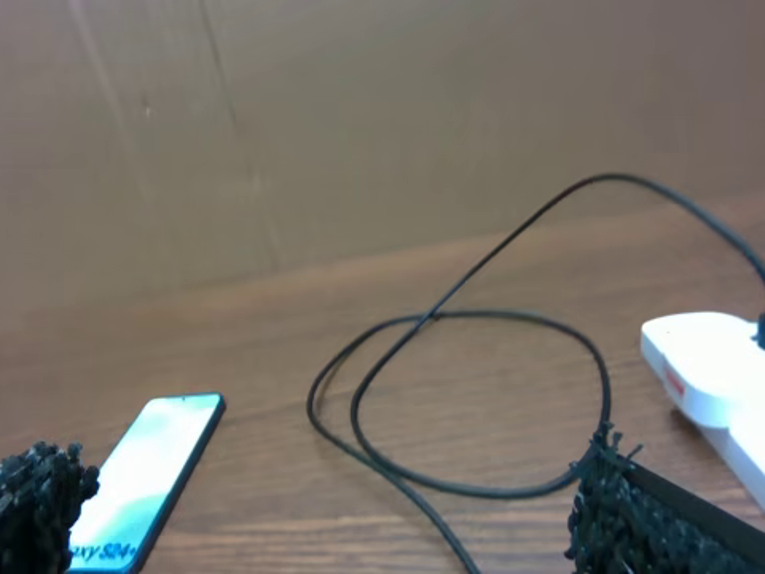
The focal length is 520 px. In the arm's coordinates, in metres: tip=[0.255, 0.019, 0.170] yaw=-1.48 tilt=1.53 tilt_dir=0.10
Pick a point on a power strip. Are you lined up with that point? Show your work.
Power strip: pixel (761, 404)
Spot straight below the gripper: below the image
Error right in the image ≈ 0.187 m
Error up in the image ≈ 0.136 m
Image right, in the arm's axes = (cos(yaw), sin(yaw)) = (cos(-1.48), sin(-1.48)) = (0.091, -0.996)
Image up, in the arm's axes = (-sin(yaw), cos(yaw)) = (0.996, 0.091)
Move = error right × image right + error up × image up = 0.187 × (0.091, -0.996) + 0.136 × (0.996, 0.091) = (0.152, -0.174) m
New position = tip + move = (0.255, 0.019) + (0.152, -0.174) = (0.407, -0.155) m
Distance to move = √(0.152² + (-0.174)²) = 0.231 m
Lined up (within 0.02 m)? 0.231 ≥ 0.02, so no
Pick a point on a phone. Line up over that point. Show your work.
Phone: pixel (158, 448)
Spot straight below the gripper: below the image
Error right in the image ≈ -0.178 m
Error up in the image ≈ 0.221 m
Image right, in the arm's axes = (cos(yaw), sin(yaw)) = (cos(-1.48), sin(-1.48)) = (0.091, -0.996)
Image up, in the arm's axes = (-sin(yaw), cos(yaw)) = (0.996, 0.091)
Move = error right × image right + error up × image up = -0.178 × (0.091, -0.996) + 0.221 × (0.996, 0.091) = (0.204, 0.197) m
New position = tip + move = (0.255, 0.019) + (0.204, 0.197) = (0.459, 0.216) m
Distance to move = √(0.204² + 0.197²) = 0.284 m
Lined up to begin with (within 0.02 m)? 0.284 ≥ 0.02, so no
